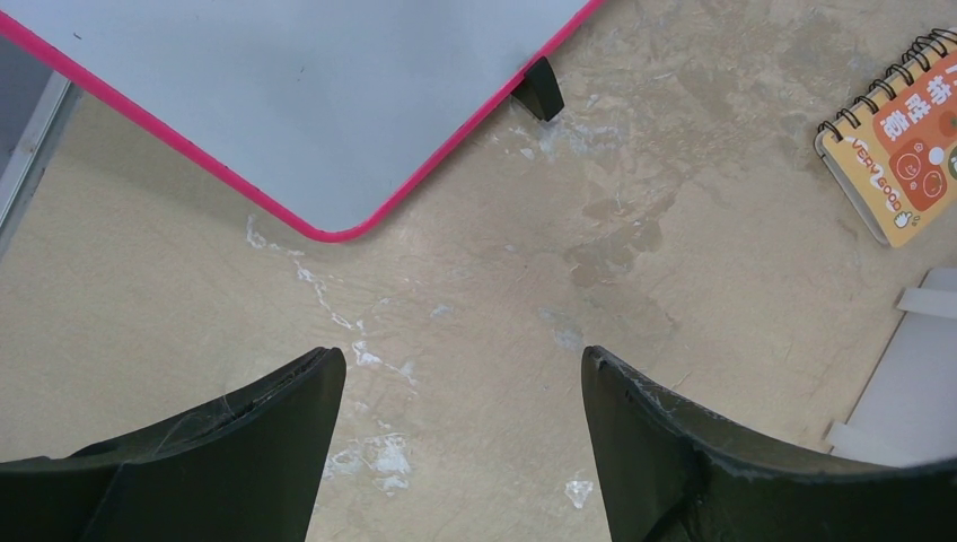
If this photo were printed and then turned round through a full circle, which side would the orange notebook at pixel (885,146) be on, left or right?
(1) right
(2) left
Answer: (1) right
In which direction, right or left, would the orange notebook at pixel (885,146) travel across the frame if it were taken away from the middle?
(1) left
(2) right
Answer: (2) right
